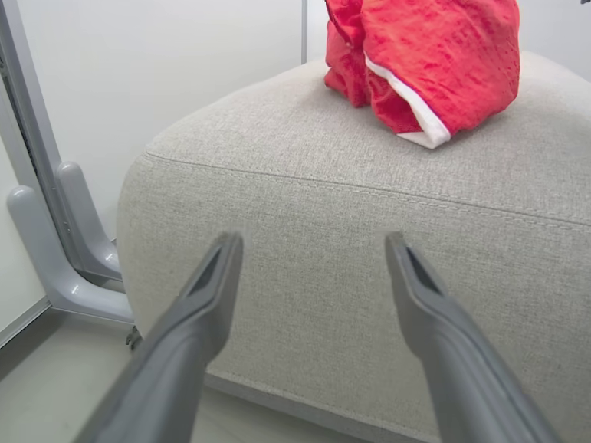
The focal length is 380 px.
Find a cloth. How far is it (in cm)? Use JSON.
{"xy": [422, 50], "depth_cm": 27.8}
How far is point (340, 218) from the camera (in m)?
0.270
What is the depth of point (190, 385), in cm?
7.1
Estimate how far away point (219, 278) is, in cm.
8.7
